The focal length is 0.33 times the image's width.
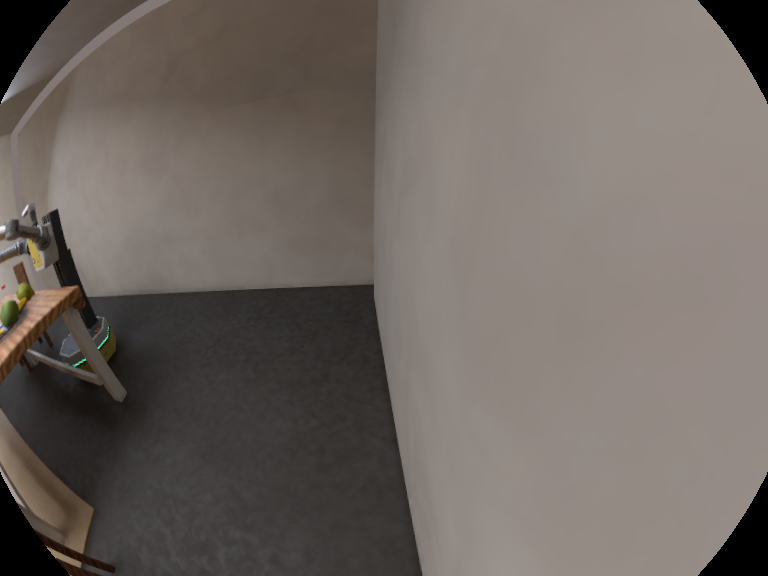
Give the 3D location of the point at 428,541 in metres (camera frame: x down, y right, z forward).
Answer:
(0.703, 0.123, 0.455)

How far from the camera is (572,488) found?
11.0 cm

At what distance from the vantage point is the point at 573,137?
119mm

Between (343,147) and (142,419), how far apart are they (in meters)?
2.261

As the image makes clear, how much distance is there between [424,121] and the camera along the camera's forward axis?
0.446 metres

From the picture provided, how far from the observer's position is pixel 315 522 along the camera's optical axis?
0.652 metres

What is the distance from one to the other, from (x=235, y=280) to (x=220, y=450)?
64.26 inches

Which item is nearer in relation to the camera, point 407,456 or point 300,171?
point 407,456

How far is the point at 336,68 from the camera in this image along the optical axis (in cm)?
138.7

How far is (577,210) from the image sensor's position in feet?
0.431

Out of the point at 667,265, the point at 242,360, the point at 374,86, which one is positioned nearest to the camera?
the point at 667,265

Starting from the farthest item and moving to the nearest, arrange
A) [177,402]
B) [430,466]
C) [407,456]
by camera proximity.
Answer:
[177,402]
[407,456]
[430,466]

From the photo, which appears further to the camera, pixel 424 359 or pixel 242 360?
pixel 242 360

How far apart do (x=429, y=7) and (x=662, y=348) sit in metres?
0.635

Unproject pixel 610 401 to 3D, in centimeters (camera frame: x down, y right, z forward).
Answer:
(6.9, 13.7, 10.1)

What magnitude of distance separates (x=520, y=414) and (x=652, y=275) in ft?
0.567

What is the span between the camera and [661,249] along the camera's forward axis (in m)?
0.072

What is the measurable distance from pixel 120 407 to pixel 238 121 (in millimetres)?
2182

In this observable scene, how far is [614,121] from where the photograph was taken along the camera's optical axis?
8.2cm

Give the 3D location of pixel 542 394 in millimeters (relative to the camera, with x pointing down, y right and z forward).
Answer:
(87, 130, 170)

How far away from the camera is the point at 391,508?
2.386ft

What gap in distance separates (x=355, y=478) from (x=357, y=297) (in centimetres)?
144.2

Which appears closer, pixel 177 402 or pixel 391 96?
pixel 391 96
